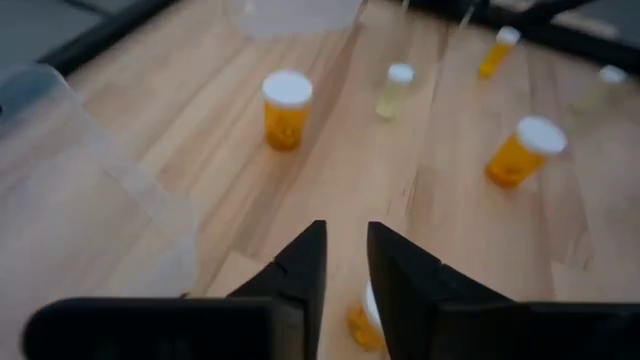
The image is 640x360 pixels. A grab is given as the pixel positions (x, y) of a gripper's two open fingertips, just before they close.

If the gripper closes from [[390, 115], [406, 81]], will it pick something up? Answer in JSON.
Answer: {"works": true}

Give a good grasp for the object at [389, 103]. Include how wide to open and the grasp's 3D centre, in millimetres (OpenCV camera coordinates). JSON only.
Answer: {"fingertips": [[373, 87], [412, 102]], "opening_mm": 46, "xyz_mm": [78, -99, 360]}

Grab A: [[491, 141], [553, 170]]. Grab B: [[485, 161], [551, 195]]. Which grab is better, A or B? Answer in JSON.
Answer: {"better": "A", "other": "misses"}

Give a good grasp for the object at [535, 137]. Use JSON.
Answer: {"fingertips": [[495, 134], [550, 174]]}

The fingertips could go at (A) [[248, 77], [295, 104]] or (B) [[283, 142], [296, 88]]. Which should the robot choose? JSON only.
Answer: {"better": "B", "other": "finger_hits_object"}

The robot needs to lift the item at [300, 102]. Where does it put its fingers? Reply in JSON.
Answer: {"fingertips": [[251, 107], [319, 115]]}

